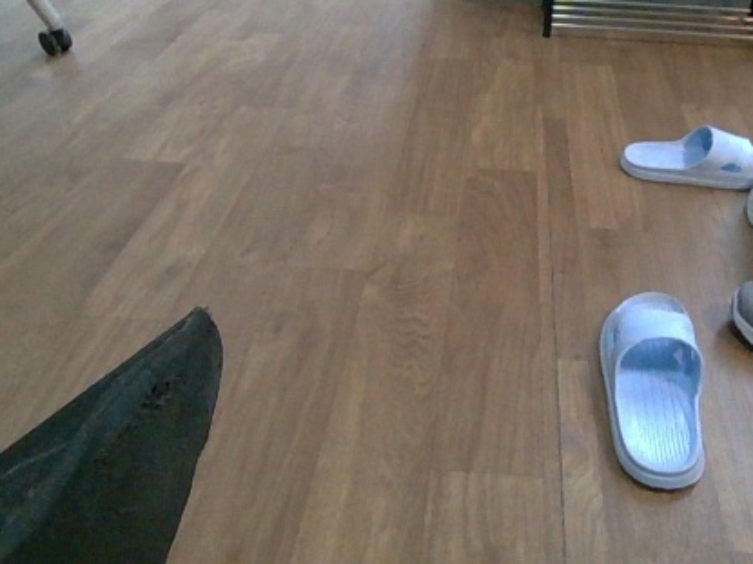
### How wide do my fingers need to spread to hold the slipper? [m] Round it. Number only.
0.10

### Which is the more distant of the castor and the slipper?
castor

